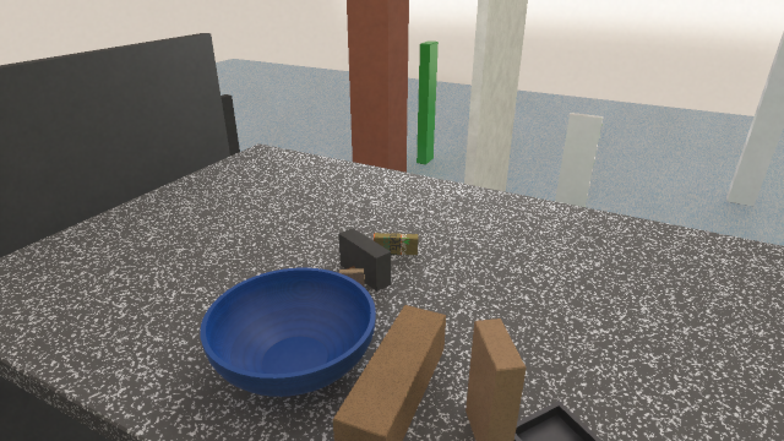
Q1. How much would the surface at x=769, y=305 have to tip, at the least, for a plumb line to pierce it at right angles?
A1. About 0 deg.

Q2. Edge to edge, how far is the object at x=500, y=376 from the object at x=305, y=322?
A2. About 9 centimetres.

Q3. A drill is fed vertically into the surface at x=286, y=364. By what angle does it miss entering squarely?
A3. About 0 deg.

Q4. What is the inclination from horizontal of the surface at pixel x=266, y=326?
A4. About 33 deg.

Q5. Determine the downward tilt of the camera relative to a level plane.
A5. About 28 deg.

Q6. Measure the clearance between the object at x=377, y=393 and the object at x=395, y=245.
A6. About 16 centimetres.

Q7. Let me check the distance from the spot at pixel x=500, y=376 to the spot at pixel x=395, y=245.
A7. About 31 centimetres.

